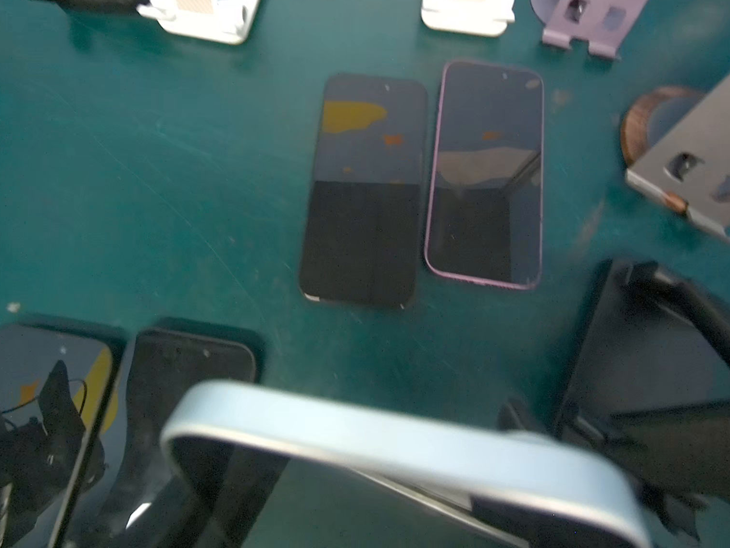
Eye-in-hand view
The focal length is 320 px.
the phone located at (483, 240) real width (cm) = 7
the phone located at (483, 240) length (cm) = 15
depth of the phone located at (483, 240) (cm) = 21
